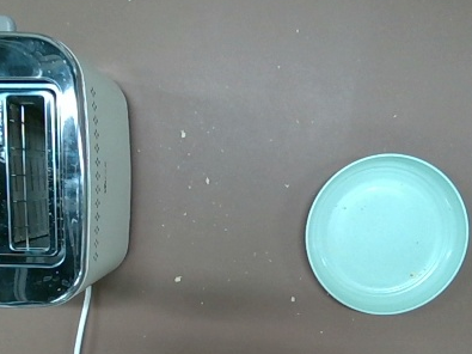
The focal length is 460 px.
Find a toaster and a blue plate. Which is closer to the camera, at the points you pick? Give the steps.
Toaster: at (56, 118), depth: about 40.4 cm
Blue plate: at (387, 224), depth: about 57.6 cm
Compare the depths: 40.4 < 57.6
Closer to the camera: toaster
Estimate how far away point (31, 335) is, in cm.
61.8
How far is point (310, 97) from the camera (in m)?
0.568
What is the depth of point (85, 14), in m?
0.566
